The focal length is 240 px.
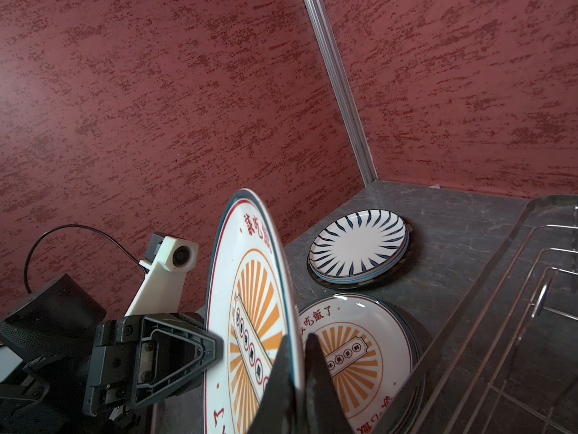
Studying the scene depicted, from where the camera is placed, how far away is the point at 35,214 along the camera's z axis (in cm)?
51.1

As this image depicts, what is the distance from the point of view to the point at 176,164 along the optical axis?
0.593 meters

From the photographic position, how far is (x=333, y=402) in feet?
0.215

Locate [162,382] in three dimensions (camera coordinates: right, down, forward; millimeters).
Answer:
(-103, 126, 205)

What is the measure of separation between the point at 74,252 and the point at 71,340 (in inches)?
15.68

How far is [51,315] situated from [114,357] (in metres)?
0.090

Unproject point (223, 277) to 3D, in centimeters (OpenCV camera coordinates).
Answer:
(-5.3, 4.5, 20.1)

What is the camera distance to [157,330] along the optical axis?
21.9cm

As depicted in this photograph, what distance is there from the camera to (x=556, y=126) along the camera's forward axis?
1.191ft

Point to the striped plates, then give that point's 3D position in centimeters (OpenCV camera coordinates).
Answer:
(358, 244), at (14.5, 5.3, 50.2)

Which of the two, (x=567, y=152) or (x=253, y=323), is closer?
(x=253, y=323)

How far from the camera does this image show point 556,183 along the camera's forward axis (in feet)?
1.326

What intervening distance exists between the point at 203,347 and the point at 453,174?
0.614m

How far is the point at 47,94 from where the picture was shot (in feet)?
1.573

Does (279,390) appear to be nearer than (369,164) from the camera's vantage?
Yes

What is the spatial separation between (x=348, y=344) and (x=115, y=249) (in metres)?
0.550

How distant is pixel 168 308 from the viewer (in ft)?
0.850

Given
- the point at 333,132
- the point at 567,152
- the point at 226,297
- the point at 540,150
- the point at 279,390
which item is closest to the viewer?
the point at 279,390
